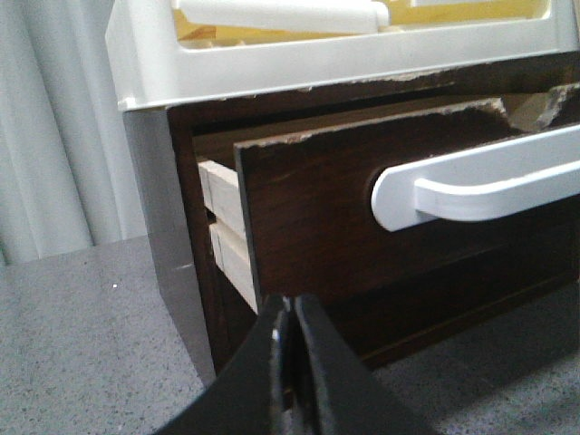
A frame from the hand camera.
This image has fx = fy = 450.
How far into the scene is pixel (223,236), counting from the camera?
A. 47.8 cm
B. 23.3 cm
B
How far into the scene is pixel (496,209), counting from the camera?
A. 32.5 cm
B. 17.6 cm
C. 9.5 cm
B
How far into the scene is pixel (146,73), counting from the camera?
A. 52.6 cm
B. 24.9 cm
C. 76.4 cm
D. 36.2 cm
B
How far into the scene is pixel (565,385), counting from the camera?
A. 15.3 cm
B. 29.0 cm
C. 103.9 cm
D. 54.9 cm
B
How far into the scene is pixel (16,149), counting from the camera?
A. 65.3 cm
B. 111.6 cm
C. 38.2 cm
A
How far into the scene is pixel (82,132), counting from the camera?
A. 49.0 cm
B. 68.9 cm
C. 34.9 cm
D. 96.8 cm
B
